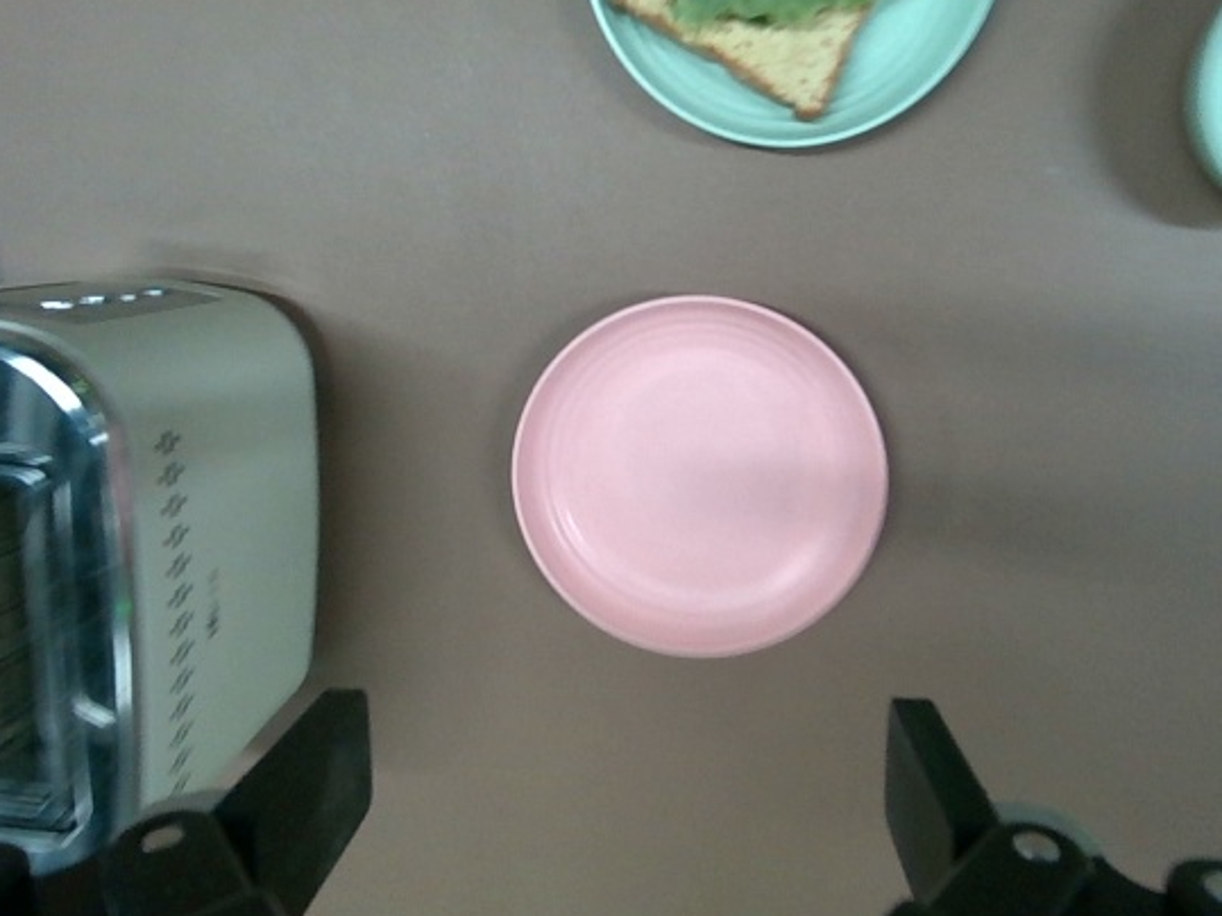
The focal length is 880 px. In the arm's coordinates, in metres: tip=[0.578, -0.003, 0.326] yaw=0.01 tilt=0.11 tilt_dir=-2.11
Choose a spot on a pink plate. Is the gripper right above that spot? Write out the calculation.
Pink plate: at (701, 477)
Going straight down, the gripper lands at: (699, 422)
Gap right in the picture: about 0.001 m
Gap up in the picture: about -0.031 m
Picture right, in the arm's axes = (cos(yaw), sin(yaw)) = (cos(0.01), sin(0.01)) = (1.000, 0.010)
Picture up, in the arm's axes = (-sin(yaw), cos(yaw)) = (-0.010, 1.000)
Move = gap right * picture right + gap up * picture up = 0.001 * (1.000, 0.010) + (-0.031) * (-0.010, 1.000) = (0.001, -0.031) m
New position = tip + move = (0.578, -0.003) + (0.001, -0.031) = (0.579, -0.034) m
Length of the move = sqrt(0.001^2 + (-0.031)^2) = 0.031 m
Lined up (within 0.02 m)? 0.031 >= 0.02, so no
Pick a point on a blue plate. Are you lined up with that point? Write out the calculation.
Blue plate: at (928, 19)
Going straight down, the gripper lands at: (699, 422)
Gap right in the picture: about 0.115 m
Gap up in the picture: about 0.200 m
Picture right, in the arm's axes = (cos(yaw), sin(yaw)) = (cos(0.01), sin(0.01)) = (1.000, 0.010)
Picture up, in the arm's axes = (-sin(yaw), cos(yaw)) = (-0.010, 1.000)
Move = gap right * picture right + gap up * picture up = 0.115 * (1.000, 0.010) + 0.200 * (-0.010, 1.000) = (0.113, 0.201) m
New position = tip + move = (0.578, -0.003) + (0.113, 0.201) = (0.691, 0.198) m
Length of the move = sqrt(0.113^2 + 0.201^2) = 0.231 m
Lined up (within 0.02 m)? 0.231 >= 0.02, so no
